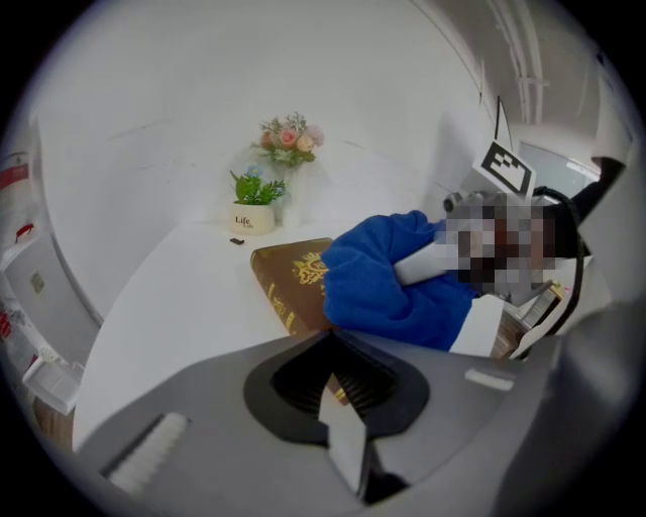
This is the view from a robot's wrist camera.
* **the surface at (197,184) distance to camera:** 34 cm
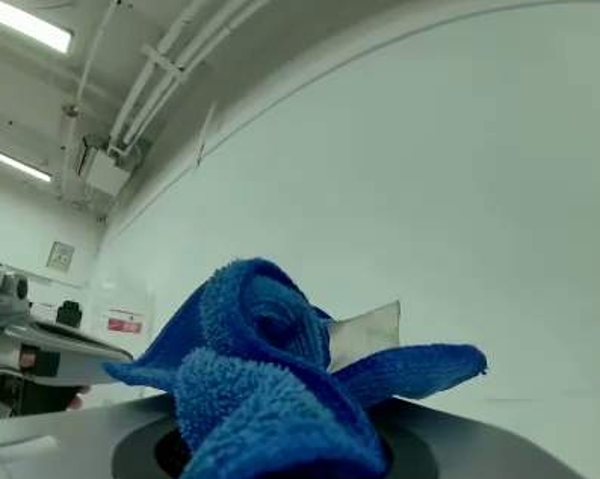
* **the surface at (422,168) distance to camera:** 48 cm
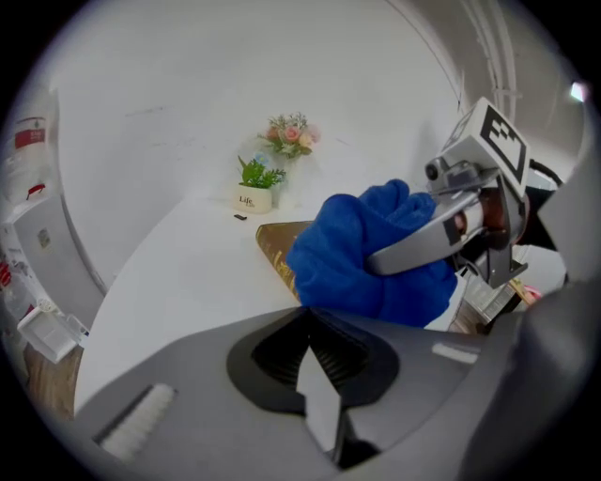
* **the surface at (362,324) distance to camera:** 8 cm
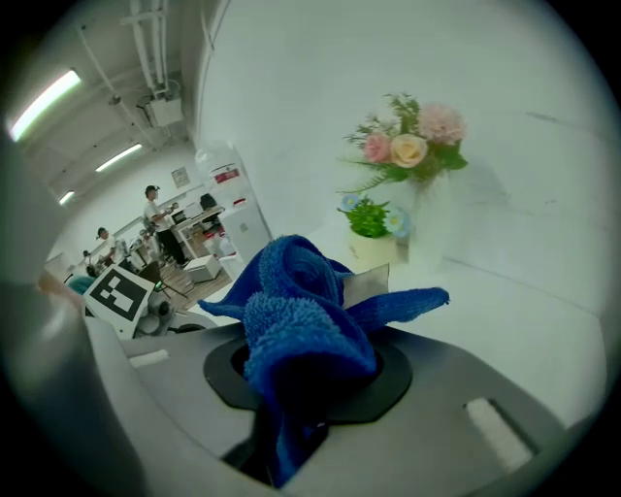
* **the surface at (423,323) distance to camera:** 18 cm
